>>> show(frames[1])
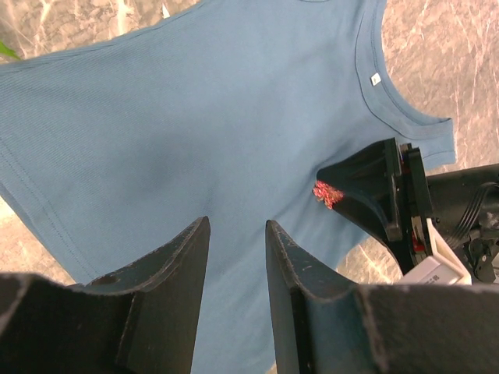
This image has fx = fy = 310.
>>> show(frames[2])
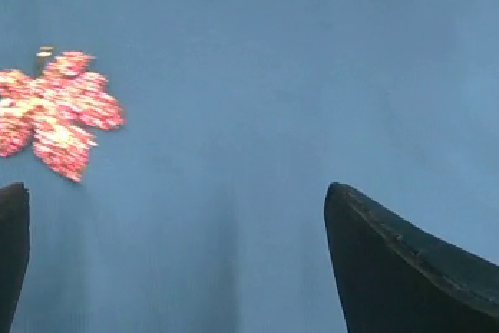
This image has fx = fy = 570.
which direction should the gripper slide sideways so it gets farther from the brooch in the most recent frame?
right
